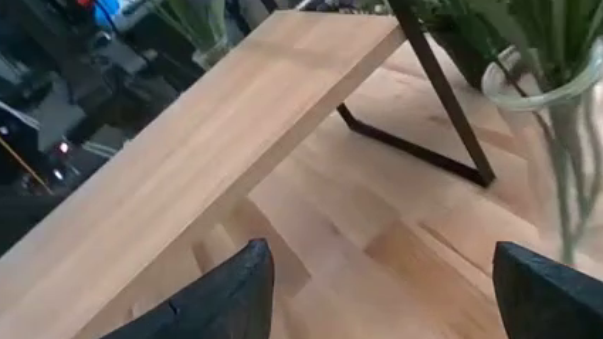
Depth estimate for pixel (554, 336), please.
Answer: The depth is 3.0 in.
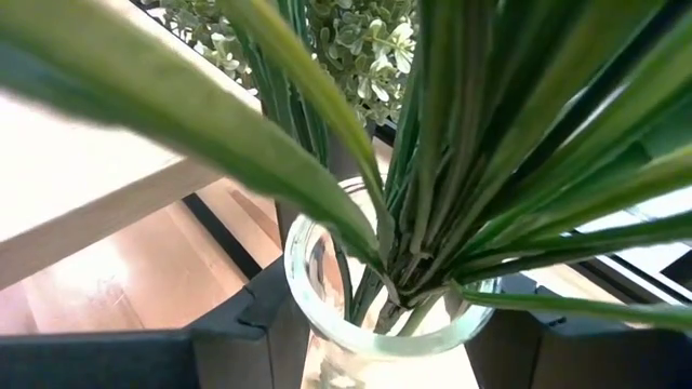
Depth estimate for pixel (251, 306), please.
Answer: The depth is 2.6 in.
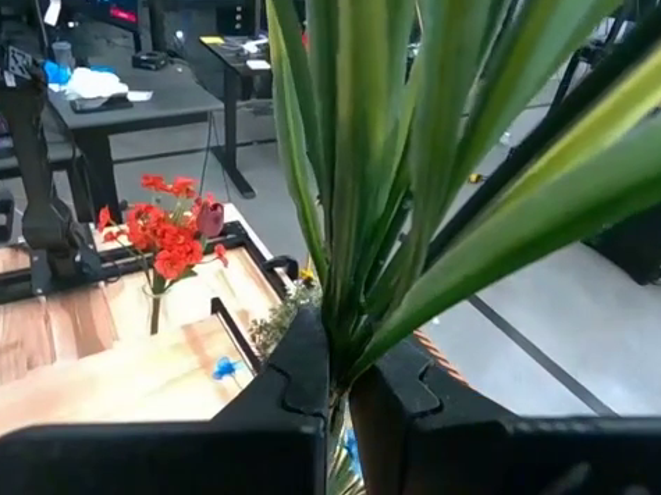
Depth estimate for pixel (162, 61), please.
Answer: The depth is 63.7 in.
